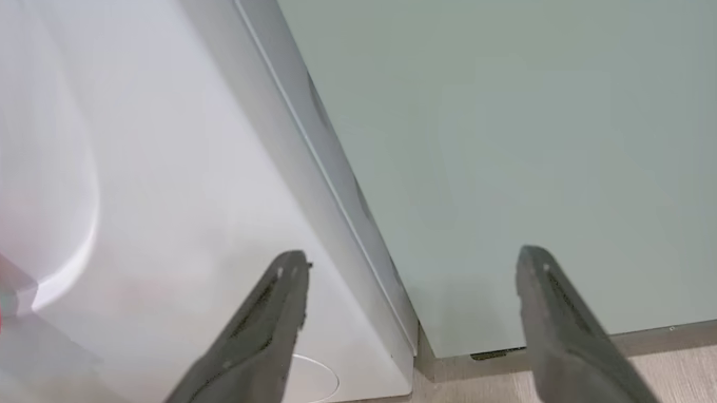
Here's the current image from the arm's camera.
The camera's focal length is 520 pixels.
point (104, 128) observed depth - 280 mm.
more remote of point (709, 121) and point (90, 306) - Point (90, 306).
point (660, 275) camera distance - 347 mm.
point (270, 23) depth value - 252 mm.
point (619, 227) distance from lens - 315 mm.
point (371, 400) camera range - 531 mm.
